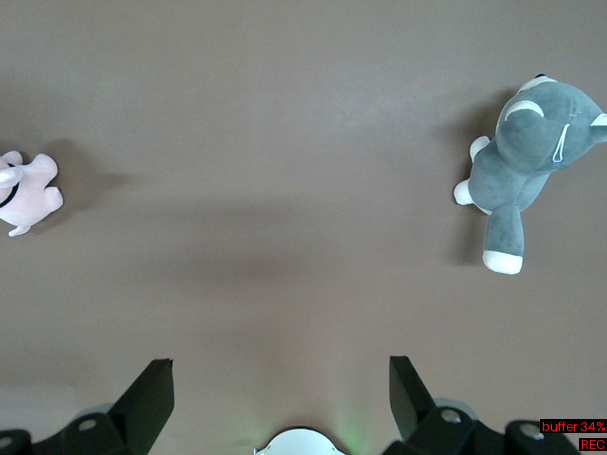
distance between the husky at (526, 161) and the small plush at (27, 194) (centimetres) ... 73
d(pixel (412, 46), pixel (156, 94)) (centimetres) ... 41
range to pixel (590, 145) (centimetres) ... 46
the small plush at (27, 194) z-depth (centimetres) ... 57
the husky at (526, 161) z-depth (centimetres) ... 48
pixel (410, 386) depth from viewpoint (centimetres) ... 12
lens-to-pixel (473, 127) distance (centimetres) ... 59
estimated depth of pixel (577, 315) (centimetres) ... 65
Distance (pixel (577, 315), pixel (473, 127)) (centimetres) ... 39
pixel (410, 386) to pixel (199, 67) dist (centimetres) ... 59
